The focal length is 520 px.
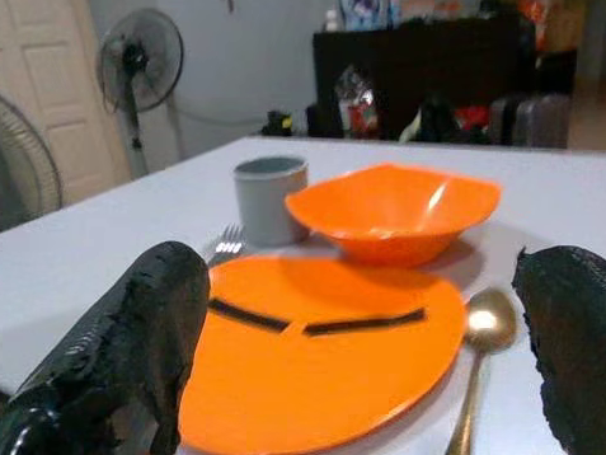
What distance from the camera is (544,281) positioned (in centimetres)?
8.7

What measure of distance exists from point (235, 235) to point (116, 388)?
510 mm

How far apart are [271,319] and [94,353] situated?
0.355 meters

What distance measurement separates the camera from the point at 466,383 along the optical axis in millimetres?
335

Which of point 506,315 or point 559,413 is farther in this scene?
point 506,315

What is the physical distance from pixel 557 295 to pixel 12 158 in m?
1.144

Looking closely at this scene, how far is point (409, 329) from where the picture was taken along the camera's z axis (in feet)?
1.240

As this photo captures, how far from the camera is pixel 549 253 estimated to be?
90 millimetres

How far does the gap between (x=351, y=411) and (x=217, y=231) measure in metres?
0.346

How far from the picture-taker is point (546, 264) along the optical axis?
88mm

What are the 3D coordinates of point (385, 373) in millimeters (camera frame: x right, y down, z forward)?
(55, 97, 336)

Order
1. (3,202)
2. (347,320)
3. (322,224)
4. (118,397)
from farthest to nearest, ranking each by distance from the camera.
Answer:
(3,202) → (322,224) → (347,320) → (118,397)

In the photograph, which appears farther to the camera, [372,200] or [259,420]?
[372,200]

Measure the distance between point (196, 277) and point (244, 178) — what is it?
0.430m

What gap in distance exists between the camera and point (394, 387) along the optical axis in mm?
319

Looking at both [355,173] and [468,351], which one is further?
[355,173]

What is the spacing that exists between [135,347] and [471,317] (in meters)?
0.353

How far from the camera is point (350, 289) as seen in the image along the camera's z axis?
0.440 meters

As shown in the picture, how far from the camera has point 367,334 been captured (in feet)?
1.248

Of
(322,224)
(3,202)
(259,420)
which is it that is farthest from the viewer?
(3,202)

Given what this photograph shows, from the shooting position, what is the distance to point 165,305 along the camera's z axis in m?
0.080

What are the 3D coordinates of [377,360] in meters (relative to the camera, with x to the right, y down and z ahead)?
(0.052, 0.092, 0.351)

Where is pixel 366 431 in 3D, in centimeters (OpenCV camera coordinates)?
(3.6, 11.5, 28.6)
